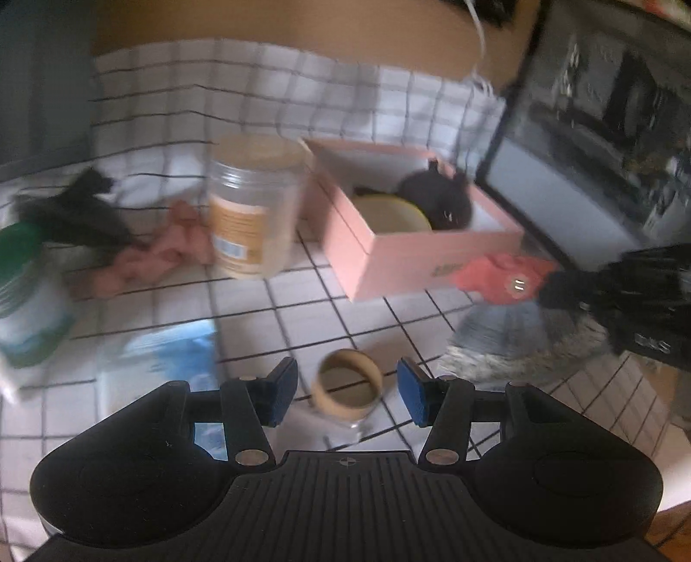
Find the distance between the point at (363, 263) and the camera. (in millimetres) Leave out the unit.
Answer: 239
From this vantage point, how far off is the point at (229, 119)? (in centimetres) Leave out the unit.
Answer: 32.3
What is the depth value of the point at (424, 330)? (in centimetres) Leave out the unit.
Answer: 26.2
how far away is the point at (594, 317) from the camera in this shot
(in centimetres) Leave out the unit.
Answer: 17.2
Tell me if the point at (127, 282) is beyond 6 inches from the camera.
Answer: yes
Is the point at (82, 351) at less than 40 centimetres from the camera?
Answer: yes
